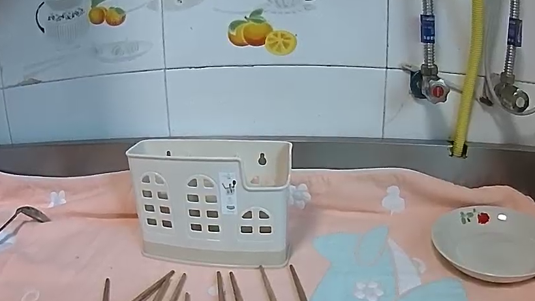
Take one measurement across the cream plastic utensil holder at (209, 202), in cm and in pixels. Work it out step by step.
True size ≈ 15.4 cm
Opposite edges: (207, 262), (209, 139)
Size in the image = √((209 - 207)² + (262 - 139)²) = 123 px
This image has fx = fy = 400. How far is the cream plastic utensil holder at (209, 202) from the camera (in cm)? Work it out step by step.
Depth = focal length · true size / size in the image = 400 · 15.4 / 123 = 50.1 cm
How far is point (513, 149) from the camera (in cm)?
56.1
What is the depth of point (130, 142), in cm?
60.3
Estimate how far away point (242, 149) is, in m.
0.49
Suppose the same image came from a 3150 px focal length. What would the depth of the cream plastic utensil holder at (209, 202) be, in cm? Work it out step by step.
Depth = focal length · true size / size in the image = 3150 · 15.4 / 123 = 394.4 cm
